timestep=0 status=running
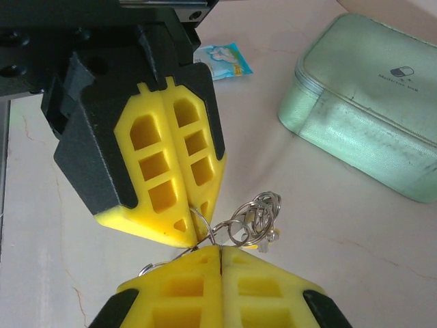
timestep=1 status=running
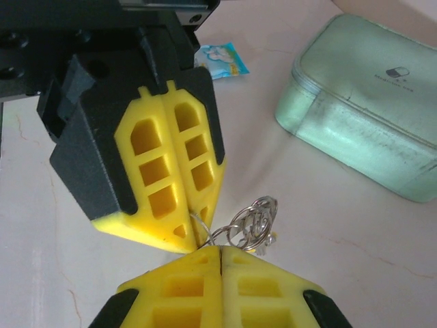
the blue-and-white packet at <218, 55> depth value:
45.1 cm
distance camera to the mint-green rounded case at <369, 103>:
32.3 cm
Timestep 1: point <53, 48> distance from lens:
7.3 cm
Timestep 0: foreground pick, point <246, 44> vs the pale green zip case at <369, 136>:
the pale green zip case at <369, 136>
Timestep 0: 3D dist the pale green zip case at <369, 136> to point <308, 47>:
14.8 cm
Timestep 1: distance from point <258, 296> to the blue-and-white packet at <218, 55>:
43.8 cm
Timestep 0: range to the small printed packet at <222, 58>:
44.7 cm
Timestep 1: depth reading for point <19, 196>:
29.1 cm
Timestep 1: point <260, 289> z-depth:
7.3 cm
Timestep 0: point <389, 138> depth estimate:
31.4 cm
